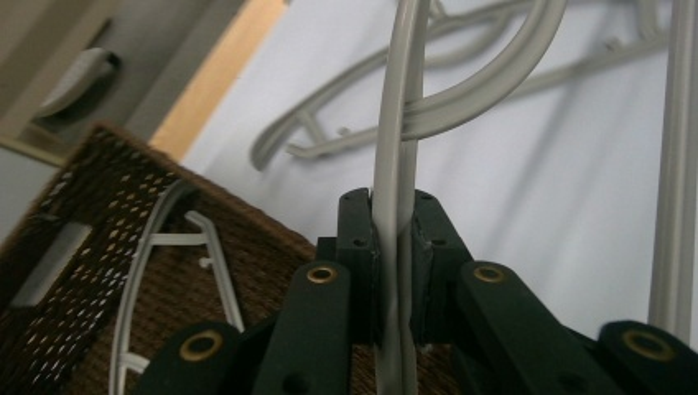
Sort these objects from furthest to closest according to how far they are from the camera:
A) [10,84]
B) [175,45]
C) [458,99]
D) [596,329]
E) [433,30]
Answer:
1. [175,45]
2. [10,84]
3. [433,30]
4. [596,329]
5. [458,99]

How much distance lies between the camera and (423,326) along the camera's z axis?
8.0cm

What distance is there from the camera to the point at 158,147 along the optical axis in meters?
0.46

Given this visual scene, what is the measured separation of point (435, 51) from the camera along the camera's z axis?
0.34 metres

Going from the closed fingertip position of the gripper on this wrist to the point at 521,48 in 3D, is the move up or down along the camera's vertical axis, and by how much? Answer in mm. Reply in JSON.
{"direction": "up", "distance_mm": 44}

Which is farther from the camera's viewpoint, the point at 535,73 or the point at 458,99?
the point at 535,73

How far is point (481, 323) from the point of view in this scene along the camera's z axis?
0.196 feet

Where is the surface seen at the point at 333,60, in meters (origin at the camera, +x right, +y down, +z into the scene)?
(-0.018, -0.146, 0.380)

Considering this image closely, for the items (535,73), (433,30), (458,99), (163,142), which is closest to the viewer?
(458,99)

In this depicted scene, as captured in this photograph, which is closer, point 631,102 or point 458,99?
point 458,99

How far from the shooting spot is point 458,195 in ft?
0.94

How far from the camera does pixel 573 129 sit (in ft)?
0.90

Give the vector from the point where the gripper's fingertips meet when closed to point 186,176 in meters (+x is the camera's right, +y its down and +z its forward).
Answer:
(-0.115, -0.020, 0.116)

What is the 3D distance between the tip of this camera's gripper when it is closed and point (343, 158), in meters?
0.23

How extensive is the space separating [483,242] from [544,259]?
4.2cm

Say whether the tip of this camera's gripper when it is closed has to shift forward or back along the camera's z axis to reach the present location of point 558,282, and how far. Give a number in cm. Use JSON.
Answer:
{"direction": "forward", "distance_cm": 13.1}

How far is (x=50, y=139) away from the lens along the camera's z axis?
1.42m

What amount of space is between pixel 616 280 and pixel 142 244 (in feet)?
1.22

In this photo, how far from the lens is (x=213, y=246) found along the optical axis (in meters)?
0.33

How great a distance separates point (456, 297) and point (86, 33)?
1.46 m

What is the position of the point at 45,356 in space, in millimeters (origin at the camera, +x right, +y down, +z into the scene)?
(-279, 146, 325)

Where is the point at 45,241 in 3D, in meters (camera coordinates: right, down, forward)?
(-0.247, 0.036, 0.287)

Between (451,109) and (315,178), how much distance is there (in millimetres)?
254

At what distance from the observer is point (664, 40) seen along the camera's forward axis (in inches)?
10.63

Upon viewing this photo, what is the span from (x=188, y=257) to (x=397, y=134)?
31.9cm

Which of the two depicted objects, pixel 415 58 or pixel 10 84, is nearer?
pixel 415 58

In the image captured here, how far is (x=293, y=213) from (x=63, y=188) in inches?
7.26
